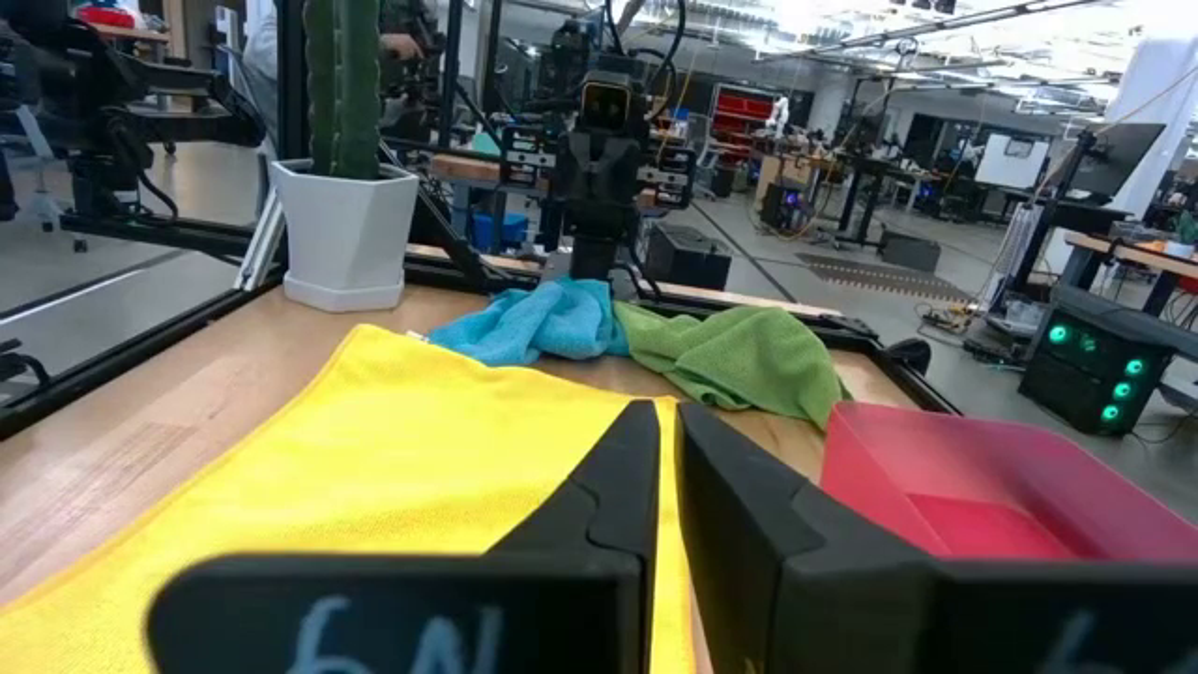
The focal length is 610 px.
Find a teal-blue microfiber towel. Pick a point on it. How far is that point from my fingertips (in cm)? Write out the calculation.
Where the fingertips would meet: at (656, 442), depth ≈ 10.9 cm
Teal-blue microfiber towel: at (555, 319), depth ≈ 62.2 cm
Forward = object depth - fingertip depth = 62.2 - 10.9 = 51.3 cm
Right of the fingertips ≈ -5.4 cm
Down from the fingertips ≈ -3.8 cm
Straight-line distance = √(forward² + right² + down²) = √(51.3² + (-5.4)² + (-3.8)²) = 51.7 cm
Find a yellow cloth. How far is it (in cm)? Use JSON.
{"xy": [425, 442], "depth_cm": 43.3}
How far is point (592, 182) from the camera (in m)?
0.55
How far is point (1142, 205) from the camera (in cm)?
385.3
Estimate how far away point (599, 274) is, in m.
0.75
